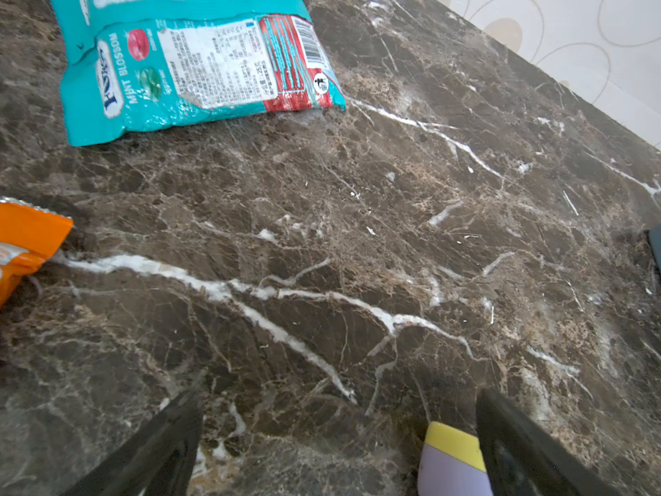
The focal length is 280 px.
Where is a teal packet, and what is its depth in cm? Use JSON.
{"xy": [179, 66], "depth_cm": 16.2}
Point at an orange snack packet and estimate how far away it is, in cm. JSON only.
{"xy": [8, 222], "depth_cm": 11.7}
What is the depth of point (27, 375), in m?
0.114
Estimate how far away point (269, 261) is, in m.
0.162
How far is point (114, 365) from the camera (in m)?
0.124
